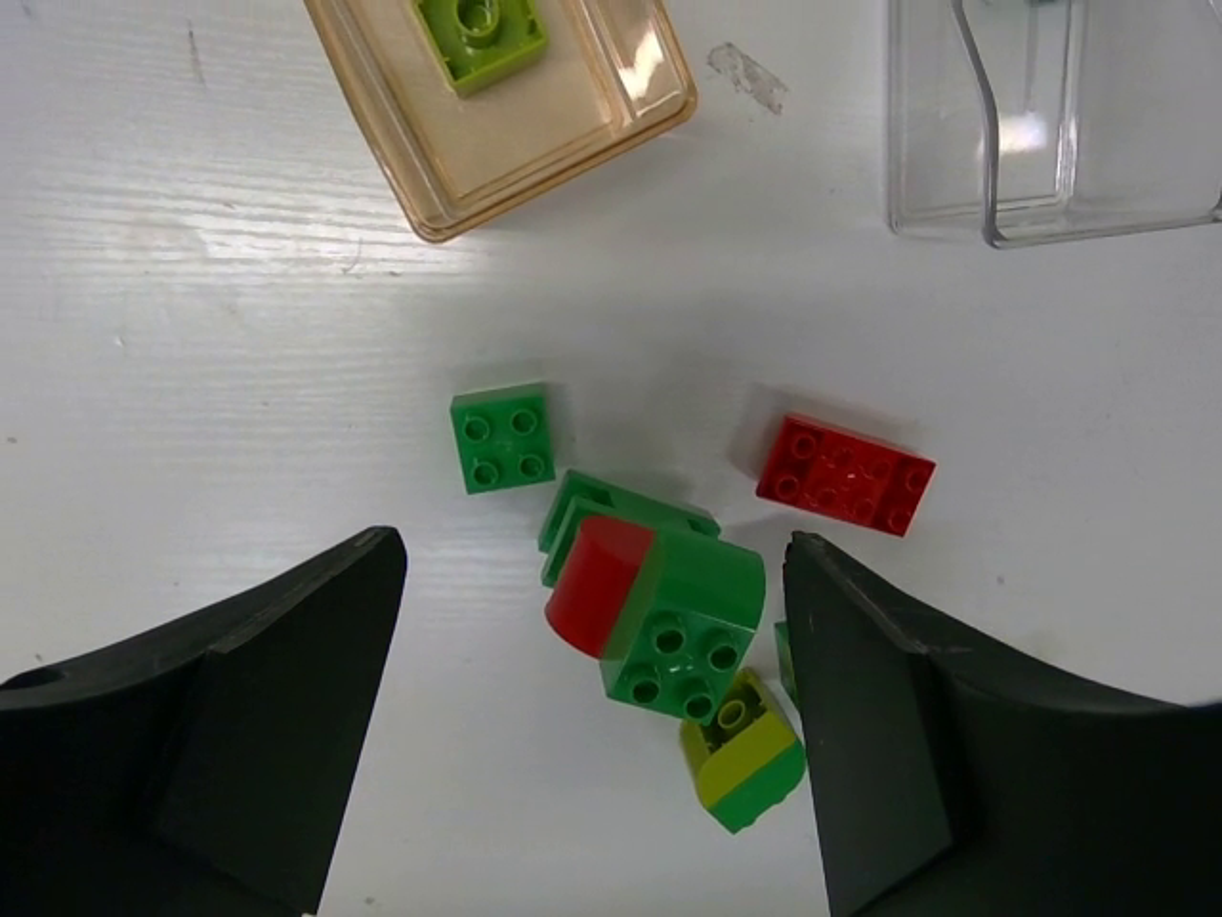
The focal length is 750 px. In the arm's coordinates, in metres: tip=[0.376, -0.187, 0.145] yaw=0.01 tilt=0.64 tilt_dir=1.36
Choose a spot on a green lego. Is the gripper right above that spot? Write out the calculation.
Green lego: at (503, 434)
Spot straight below the gripper: (542, 429)
Offset right in the picture: about -0.014 m
Offset up in the picture: about -0.001 m
Picture right, in the arm's axes = (cos(yaw), sin(yaw)) = (cos(0.01), sin(0.01)) = (1.000, 0.010)
Picture up, in the arm's axes = (-sin(yaw), cos(yaw)) = (-0.010, 1.000)
Move = offset right * picture right + offset up * picture up = -0.014 * (1.000, 0.010) + (-0.001) * (-0.010, 1.000) = (-0.014, -0.001) m
New position = tip + move = (0.376, -0.187) + (-0.014, -0.001) = (0.362, -0.188) m
Length of the move = sqrt((-0.014)^2 + (-0.001)^2) = 0.014 m
Lined up (within 0.02 m)? 0.014 < 0.02, so yes
